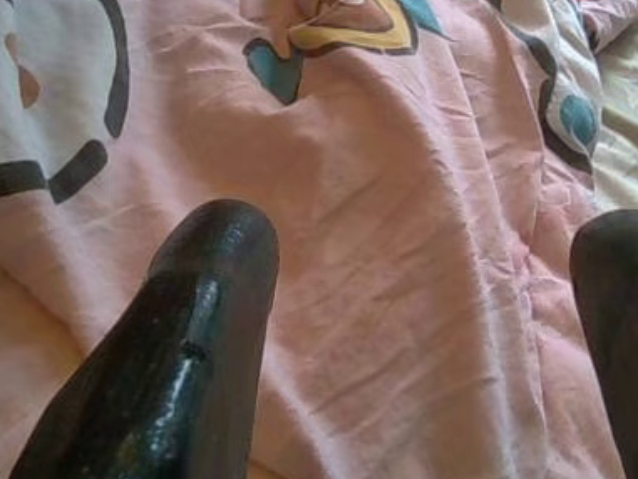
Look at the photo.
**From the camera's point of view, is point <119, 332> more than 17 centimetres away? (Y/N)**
N.

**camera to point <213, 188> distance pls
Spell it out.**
Twenty-six centimetres.

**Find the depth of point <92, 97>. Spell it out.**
Twenty-seven centimetres.

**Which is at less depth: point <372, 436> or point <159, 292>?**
Point <159, 292>.

